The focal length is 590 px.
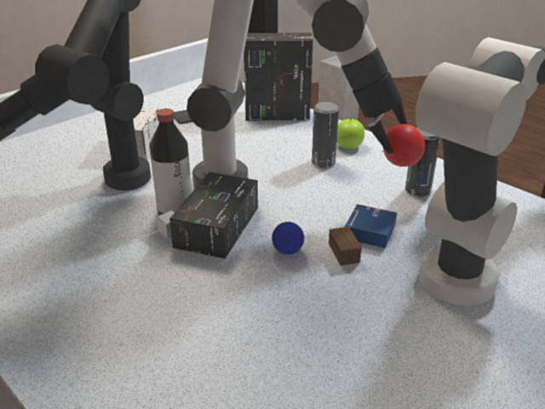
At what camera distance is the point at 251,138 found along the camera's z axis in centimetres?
139.8

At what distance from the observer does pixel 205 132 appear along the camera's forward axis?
3.705ft

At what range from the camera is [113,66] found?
1081mm

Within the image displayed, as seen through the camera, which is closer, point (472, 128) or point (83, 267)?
point (472, 128)

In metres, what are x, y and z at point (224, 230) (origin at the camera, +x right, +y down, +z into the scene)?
(-0.080, 0.043, 0.975)

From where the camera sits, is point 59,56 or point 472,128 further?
point 59,56

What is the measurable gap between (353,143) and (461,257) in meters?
0.494

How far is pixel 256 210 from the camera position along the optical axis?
3.718 ft

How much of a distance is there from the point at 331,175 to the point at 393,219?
9.09 inches

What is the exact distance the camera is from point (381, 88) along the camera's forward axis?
101.5 cm

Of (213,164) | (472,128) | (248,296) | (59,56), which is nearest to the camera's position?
(472,128)

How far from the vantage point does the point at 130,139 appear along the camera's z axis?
3.820 feet

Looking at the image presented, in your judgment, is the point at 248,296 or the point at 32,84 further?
the point at 248,296

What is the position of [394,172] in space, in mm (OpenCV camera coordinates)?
(261, -68, 1260)

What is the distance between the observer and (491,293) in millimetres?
909

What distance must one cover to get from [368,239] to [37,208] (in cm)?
63.5

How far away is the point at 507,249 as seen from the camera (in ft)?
3.381

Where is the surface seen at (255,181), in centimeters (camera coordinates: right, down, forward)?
(-3.1, -4.2, 110.0)

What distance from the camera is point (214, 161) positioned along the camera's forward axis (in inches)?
45.48

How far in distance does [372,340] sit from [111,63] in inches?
26.41

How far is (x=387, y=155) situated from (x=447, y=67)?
350 mm

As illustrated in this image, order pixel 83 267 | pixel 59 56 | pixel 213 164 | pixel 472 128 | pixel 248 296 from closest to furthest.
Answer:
pixel 472 128 < pixel 59 56 < pixel 248 296 < pixel 83 267 < pixel 213 164

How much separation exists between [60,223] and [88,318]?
277 mm
